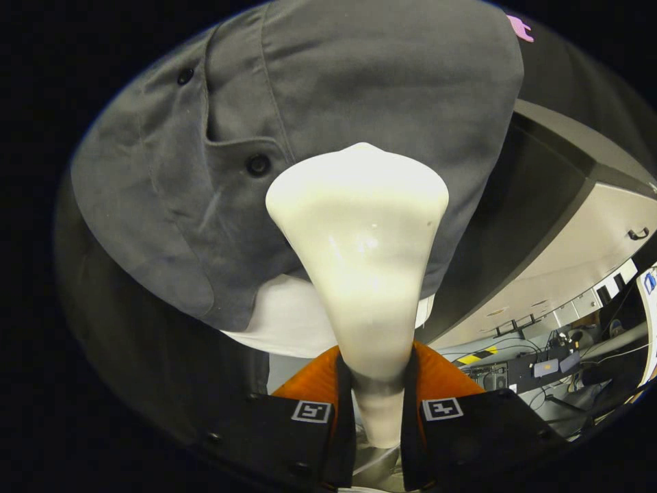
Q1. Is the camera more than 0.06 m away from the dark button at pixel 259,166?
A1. Yes.

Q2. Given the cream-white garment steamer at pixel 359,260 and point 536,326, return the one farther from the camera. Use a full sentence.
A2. Between the cream-white garment steamer at pixel 359,260 and point 536,326, the one lying at greater depth is point 536,326.

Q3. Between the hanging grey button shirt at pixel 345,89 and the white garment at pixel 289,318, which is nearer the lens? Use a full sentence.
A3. Looking at the white garment at pixel 289,318 and the hanging grey button shirt at pixel 345,89, the camera sits closer to the hanging grey button shirt.

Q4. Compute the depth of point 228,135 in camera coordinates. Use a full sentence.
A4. The camera depth at point 228,135 is 0.12 m.

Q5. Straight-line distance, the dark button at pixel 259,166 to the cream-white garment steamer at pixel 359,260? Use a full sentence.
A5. From the dark button at pixel 259,166 to the cream-white garment steamer at pixel 359,260 it is 0.10 m.

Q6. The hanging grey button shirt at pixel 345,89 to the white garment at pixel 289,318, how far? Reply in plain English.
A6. Straight-line distance, the hanging grey button shirt at pixel 345,89 to the white garment at pixel 289,318: 0.26 m.

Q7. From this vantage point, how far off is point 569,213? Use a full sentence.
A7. Point 569,213 sits 0.08 m from the camera.

